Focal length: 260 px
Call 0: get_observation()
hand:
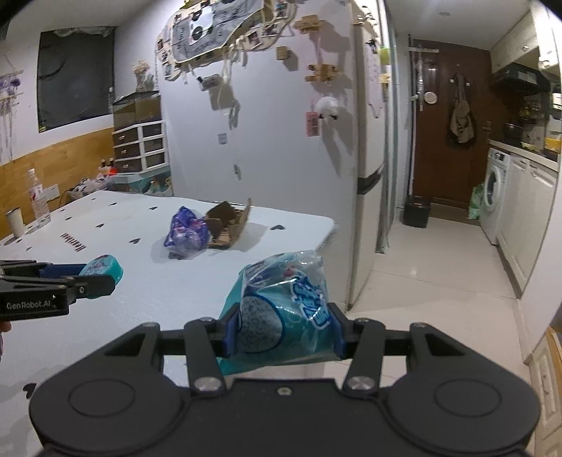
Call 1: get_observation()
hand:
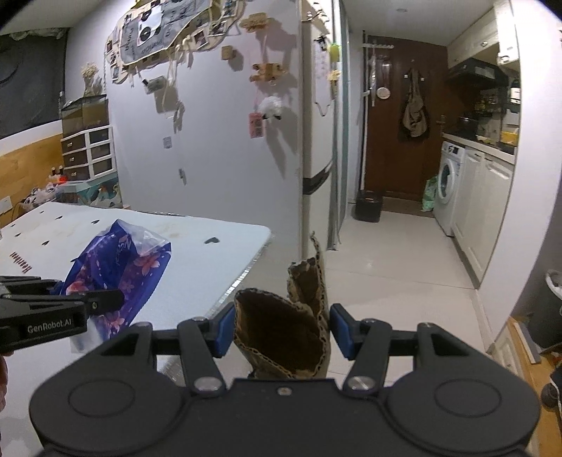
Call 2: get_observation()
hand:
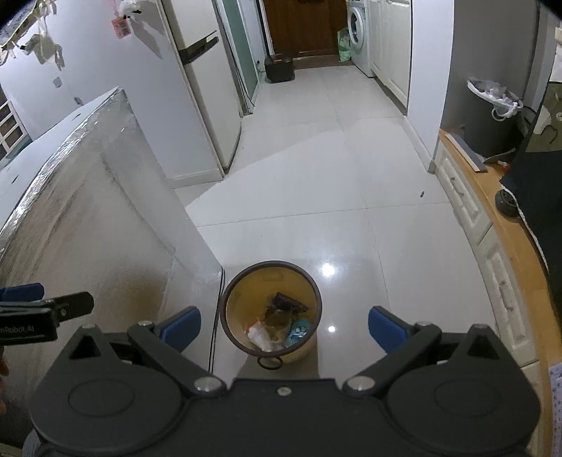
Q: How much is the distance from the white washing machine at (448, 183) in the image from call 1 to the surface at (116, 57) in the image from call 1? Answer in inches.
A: 105.1 inches
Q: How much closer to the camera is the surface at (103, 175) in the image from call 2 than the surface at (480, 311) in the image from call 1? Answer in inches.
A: 31.3 inches
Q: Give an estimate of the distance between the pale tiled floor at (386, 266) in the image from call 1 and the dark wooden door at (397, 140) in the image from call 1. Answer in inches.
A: 64.1 inches
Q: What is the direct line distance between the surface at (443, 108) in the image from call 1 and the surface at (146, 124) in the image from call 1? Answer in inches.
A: 110.8 inches
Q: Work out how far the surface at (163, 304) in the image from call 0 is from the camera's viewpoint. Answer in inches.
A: 12.3 inches
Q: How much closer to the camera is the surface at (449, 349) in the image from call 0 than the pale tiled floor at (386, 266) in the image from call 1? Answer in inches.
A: 64.3 inches
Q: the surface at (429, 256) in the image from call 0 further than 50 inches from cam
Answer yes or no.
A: yes
